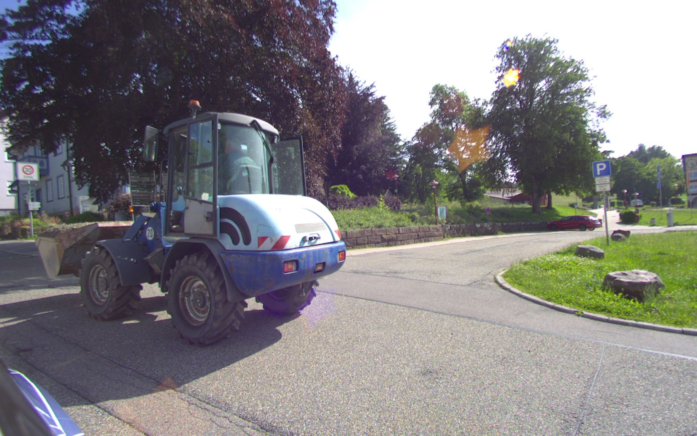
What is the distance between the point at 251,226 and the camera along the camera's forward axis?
391 centimetres

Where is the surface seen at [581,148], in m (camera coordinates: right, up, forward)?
(23.95, 6.98, 39.16)

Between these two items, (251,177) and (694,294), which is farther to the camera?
(694,294)

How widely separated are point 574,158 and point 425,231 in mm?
26792

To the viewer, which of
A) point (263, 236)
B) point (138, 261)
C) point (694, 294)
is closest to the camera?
point (263, 236)

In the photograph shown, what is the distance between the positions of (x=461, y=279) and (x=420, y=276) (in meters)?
0.92

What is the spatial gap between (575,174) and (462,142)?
105ft

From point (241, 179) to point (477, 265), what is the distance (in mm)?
7218

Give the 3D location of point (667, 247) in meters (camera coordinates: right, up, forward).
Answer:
(9.81, -0.87, 11.74)

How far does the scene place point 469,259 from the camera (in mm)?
11241

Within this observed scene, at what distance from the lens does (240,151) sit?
460cm

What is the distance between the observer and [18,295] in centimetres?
700

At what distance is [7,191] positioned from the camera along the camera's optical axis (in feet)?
112

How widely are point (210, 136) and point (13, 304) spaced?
16.5ft

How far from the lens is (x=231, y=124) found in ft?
13.2

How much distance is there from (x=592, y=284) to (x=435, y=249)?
9319 millimetres

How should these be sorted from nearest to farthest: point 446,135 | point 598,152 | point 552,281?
1. point 552,281
2. point 598,152
3. point 446,135

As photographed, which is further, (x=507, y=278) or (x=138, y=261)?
(x=507, y=278)

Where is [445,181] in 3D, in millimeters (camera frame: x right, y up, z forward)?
(20134, 7459, 79254)

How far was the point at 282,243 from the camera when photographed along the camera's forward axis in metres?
3.87

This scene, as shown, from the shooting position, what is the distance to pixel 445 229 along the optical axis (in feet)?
83.0

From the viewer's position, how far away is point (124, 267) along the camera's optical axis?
490cm

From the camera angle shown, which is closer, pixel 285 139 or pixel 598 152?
pixel 285 139
